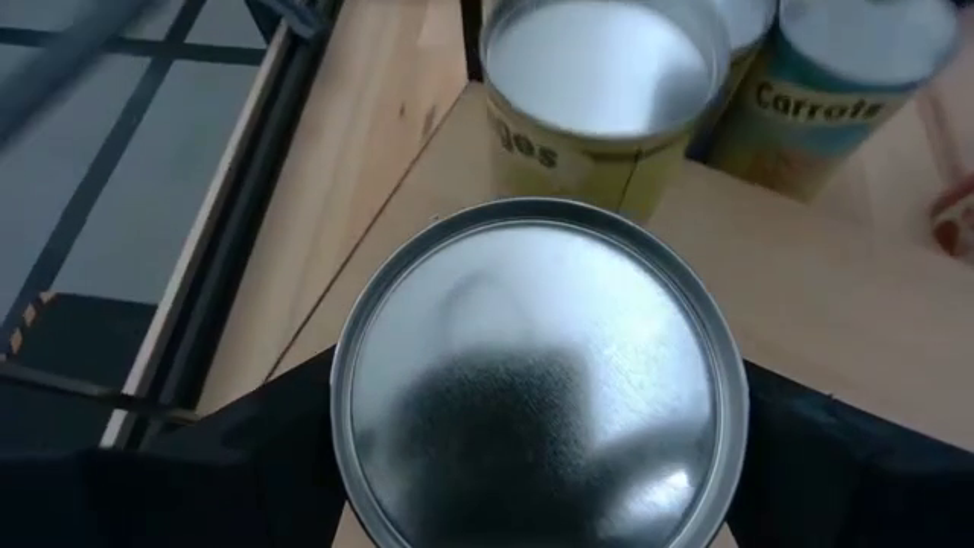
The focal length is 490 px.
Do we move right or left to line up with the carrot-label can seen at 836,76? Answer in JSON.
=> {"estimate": "right"}
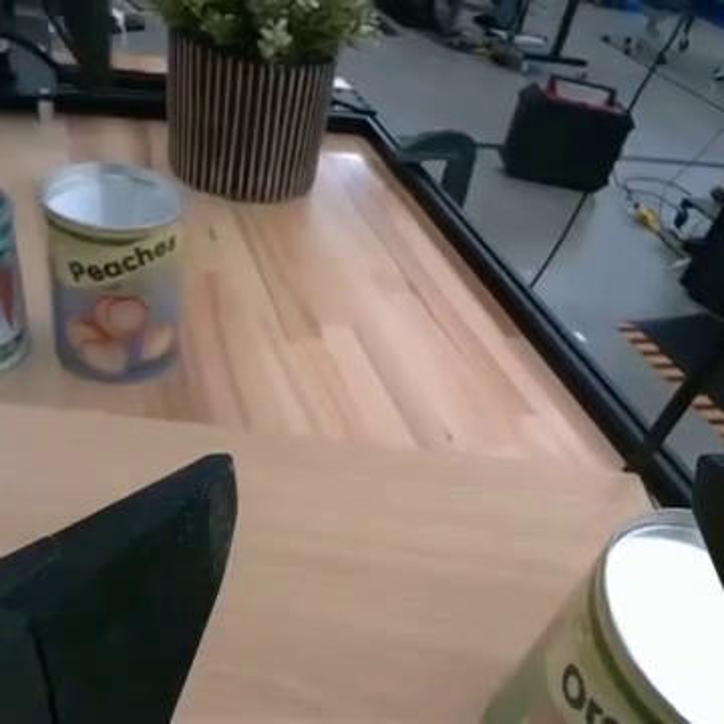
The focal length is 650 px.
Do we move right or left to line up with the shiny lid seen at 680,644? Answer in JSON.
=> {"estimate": "right"}
